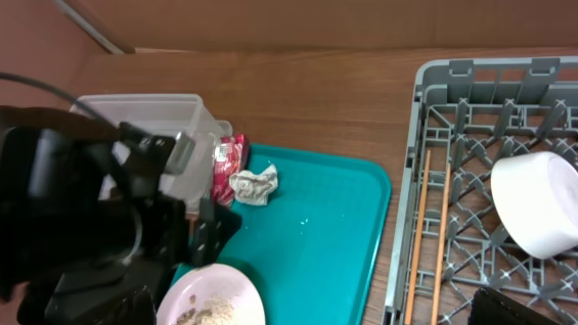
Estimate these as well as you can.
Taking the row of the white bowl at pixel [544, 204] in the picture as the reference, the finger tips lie below it.
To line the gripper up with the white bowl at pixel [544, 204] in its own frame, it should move 22.9cm right and 8.3cm down.
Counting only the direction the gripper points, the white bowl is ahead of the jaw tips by 21.5cm.
